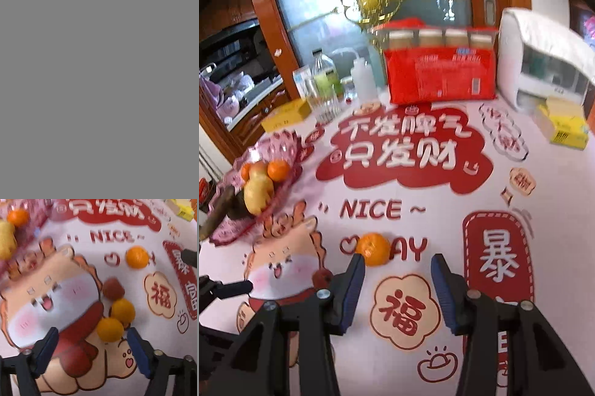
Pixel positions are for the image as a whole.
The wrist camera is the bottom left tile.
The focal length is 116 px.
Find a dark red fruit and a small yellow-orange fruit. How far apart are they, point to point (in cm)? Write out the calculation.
Dark red fruit: pixel (113, 288), depth ≈ 15.3 cm
Small yellow-orange fruit: pixel (109, 329), depth ≈ 13.6 cm
Offset in the image plane ≈ 5.1 cm
Depth offset = 15.3 - 13.6 = 1.7 cm
Total distance = √(offset in the image plane² + depth offset²) = √(5.1² + 1.7²) = 5.4 cm
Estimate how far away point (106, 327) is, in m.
0.137
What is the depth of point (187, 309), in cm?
18.8
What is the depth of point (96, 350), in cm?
15.3
